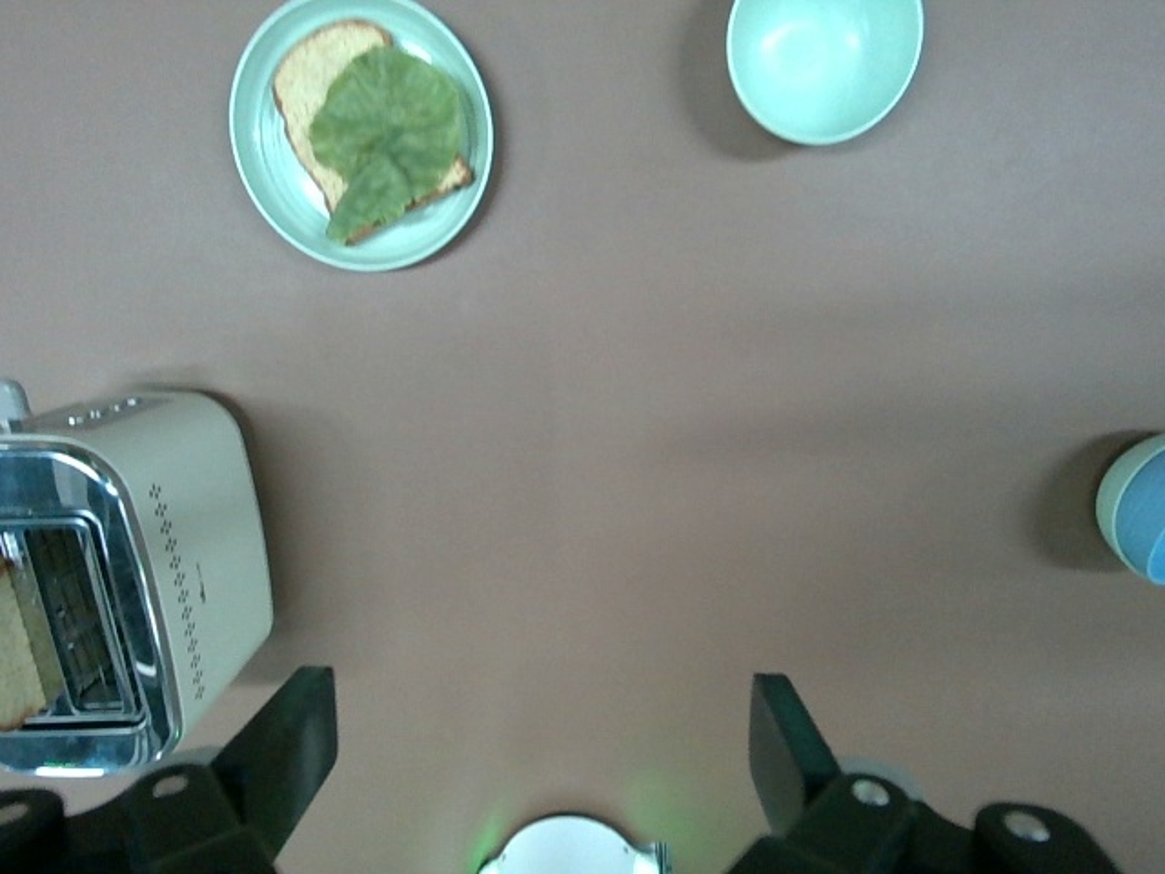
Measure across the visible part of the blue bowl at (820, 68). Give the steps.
Physical span ≈ 12.6 cm
Edges: (730, 72), (912, 72)
Apparent span = 912 - 730 = 182 px
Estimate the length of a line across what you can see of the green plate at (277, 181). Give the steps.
Physical span ≈ 19.9 cm
Edges: (232, 135), (492, 135)
Apparent span = 492 - 232 = 260 px
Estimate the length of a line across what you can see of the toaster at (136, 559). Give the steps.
Physical span ≈ 27.6 cm
Edges: (136, 394), (136, 765)
Apparent span = 765 - 394 = 371 px
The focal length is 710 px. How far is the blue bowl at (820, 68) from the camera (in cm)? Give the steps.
Distance from the camera = focal length × physical span / apparent span = 710 × 12.6 / 182 = 49.2 cm
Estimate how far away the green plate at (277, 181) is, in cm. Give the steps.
Distance from the camera = focal length × physical span / apparent span = 710 × 19.9 / 260 = 54.3 cm
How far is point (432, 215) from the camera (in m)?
0.563
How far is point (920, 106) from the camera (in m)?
0.545
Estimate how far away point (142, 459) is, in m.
0.476
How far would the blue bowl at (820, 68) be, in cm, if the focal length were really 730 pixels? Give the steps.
Distance from the camera = focal length × physical span / apparent span = 730 × 12.6 / 182 = 50.5 cm
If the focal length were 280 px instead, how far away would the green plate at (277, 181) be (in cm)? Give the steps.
Distance from the camera = focal length × physical span / apparent span = 280 × 19.9 / 260 = 21.4 cm
